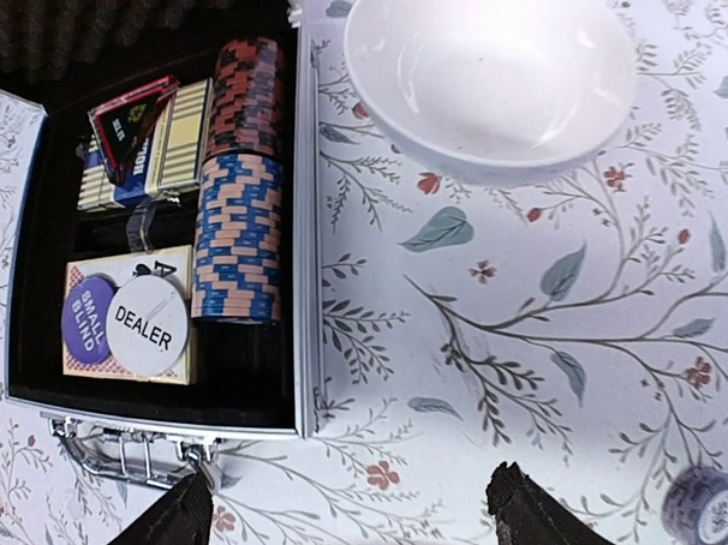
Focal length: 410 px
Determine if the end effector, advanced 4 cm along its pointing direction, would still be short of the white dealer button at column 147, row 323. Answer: yes
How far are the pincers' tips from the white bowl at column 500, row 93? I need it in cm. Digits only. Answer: 18.6
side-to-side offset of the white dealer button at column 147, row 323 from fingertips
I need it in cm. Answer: left 9.2
